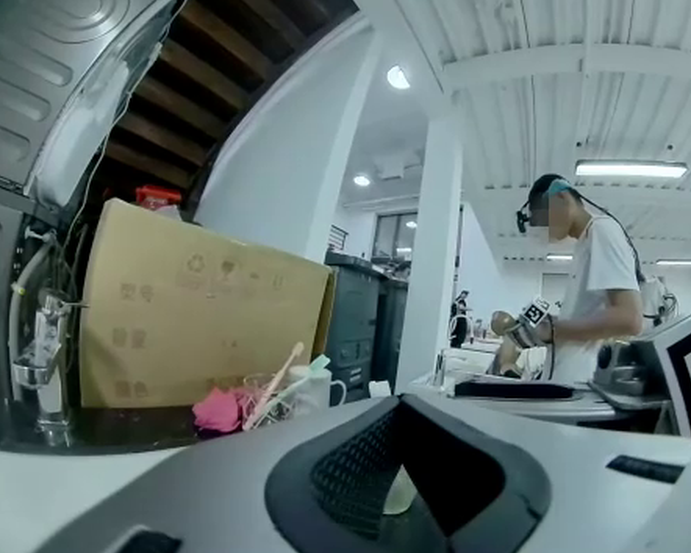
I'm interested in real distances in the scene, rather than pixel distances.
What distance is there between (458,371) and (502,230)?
3.408m

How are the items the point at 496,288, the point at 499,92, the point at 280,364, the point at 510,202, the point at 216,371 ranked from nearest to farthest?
the point at 216,371
the point at 280,364
the point at 499,92
the point at 510,202
the point at 496,288

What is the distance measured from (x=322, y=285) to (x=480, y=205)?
10.131 ft

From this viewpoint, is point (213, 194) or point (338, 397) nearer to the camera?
point (338, 397)

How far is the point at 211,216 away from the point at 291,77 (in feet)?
3.893

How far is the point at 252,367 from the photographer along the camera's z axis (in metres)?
0.516

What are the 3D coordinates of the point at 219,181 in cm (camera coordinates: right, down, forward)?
(-100.8, -72.3, 176.0)

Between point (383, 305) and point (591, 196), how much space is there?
305.3 cm

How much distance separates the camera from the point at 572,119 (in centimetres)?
116.6

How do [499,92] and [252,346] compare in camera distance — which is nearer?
[252,346]

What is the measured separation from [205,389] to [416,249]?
133.9 cm

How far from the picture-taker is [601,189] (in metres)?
1.698

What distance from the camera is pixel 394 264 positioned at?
15.602ft

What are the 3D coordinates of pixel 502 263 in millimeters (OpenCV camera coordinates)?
(2890, -251, 3732)

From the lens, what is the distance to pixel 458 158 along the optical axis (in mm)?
1484

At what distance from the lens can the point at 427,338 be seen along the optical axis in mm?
1313

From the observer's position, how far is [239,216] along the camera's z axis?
4.237ft

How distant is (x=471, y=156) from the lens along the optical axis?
2.069 meters

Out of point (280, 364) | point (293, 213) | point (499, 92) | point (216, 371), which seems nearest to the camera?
point (216, 371)

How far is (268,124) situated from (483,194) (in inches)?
103.67

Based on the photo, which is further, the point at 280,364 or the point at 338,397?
the point at 338,397

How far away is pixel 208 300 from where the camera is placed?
432 mm

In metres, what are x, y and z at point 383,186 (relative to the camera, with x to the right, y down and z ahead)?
(0.822, -2.077, 5.174)
